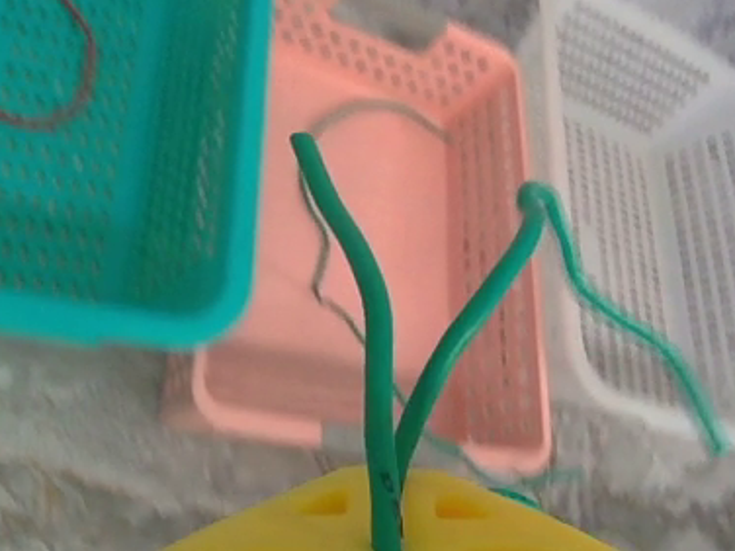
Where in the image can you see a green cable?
(372, 344)

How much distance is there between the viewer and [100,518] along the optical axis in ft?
1.24

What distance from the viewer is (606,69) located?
65.4 cm

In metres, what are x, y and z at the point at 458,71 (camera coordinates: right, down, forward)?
(0.066, -0.148, 0.549)

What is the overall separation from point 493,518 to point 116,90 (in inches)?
17.08

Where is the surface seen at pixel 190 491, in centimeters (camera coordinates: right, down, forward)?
(-9.2, 11.1, 40.5)

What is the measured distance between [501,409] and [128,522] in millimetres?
219

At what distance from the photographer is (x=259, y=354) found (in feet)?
1.47

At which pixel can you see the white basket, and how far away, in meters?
[683,247], 0.678 meters

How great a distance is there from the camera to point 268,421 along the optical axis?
34.9 centimetres

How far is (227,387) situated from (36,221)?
5.35 inches

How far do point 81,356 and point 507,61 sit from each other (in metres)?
0.34

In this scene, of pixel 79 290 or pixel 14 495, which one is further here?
pixel 79 290

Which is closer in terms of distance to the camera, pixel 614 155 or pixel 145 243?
pixel 145 243

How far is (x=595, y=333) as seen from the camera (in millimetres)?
603

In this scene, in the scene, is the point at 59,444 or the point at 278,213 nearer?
the point at 59,444

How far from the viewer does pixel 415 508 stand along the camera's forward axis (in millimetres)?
81

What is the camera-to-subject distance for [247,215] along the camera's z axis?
0.35 metres

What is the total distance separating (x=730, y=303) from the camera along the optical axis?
630 mm
